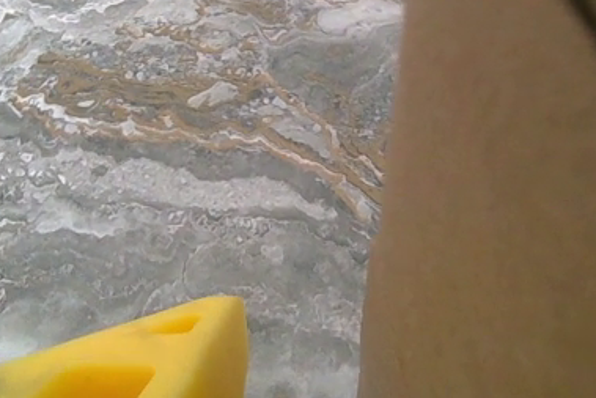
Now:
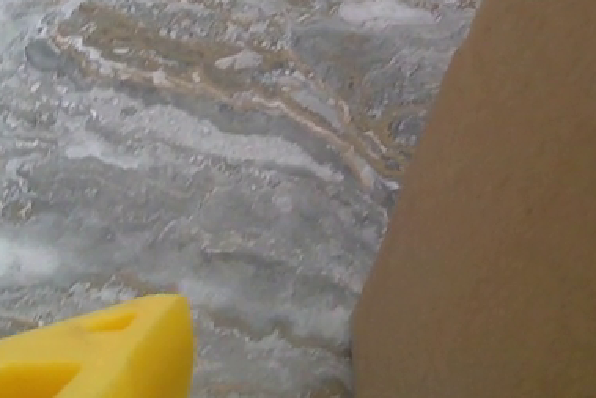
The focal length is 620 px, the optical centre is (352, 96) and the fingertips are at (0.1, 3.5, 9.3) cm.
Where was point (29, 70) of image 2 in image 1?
out of view
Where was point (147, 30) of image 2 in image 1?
[111, 75]
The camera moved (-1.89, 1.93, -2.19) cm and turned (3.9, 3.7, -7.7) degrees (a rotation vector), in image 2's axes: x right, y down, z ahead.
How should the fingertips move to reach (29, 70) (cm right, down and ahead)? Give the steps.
In image 1: out of view, so can't triangulate
Estimated depth ≈ 20.6 cm
Right of the camera = (x - centre x) * depth / focal length = (29 - 352) * 20.6 / 620 = -10.7 cm
Down from the camera = (y - centre y) * depth / focal length = (70 - 96) * 20.6 / 620 = -0.9 cm
Offset = (right, down, depth) - fingertips = (-10.7, -0.9, 20.6) - (0.1, 3.5, 9.3) = (-10.8, -4.4, 11.3) cm
Between the fingers? no
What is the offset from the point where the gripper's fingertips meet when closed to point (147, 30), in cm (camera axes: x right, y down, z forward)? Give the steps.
In image 1: (111, 75)
Lens distortion: small
With the camera's turn undone = (111, 75) rotated by (-3.9, -3.7, 7.7) degrees = (67, 81)
Parallax in x = 67 - 147 = -80 px
Pixels from centre = 67 - 352 = -285 px
Depth = (focal length * move right - pixels from centre * move ahead) / parallax = (620 * (-1.89) - (-285) * (-2.19)) / (-80) = (-1171.8 - 624.15) / (-80) = -1795.95 / (-80) = 22.4 cm
Right of the camera = (x - centre x) * depth / focal length = (147 - 352) * 22.4 / 620 = -7.4 cm
Down from the camera = (y - centre y) * depth / focal length = (30 - 96) * 22.4 / 620 = -2.4 cm
Offset = (right, down, depth) - fingertips = (-7.4, -2.4, 22.4) - (0.1, 3.5, 9.3) = (-7.5, -5.9, 13.1) cm
Between the fingers? no
